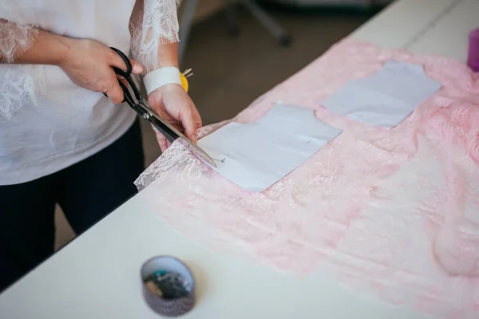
How much jaw opening does the round pin holder require in centimeters? Answer in JSON.
Answer:
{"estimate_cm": 8.1}
How long is the scissors in centimeters? Answer in JSON.
Answer:
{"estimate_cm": 22.9}
How far off is the round pin holder from whoever took this picture in centimeters? Answer in JSON.
Answer:
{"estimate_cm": 94.8}
